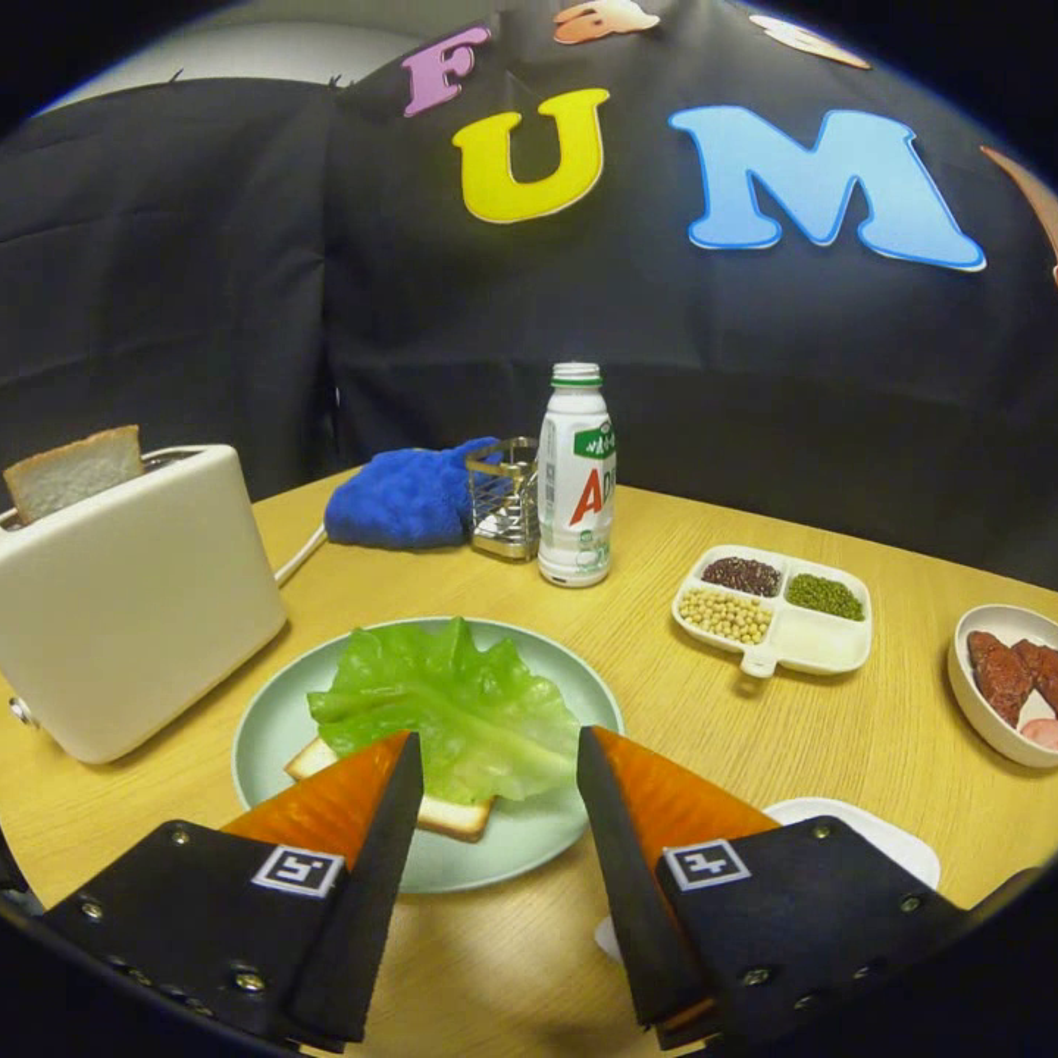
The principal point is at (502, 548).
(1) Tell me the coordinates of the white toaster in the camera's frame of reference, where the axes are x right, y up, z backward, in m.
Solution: (-0.218, -0.041, -0.208)
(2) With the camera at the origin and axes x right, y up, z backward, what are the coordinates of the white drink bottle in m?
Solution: (0.055, 0.062, -0.369)
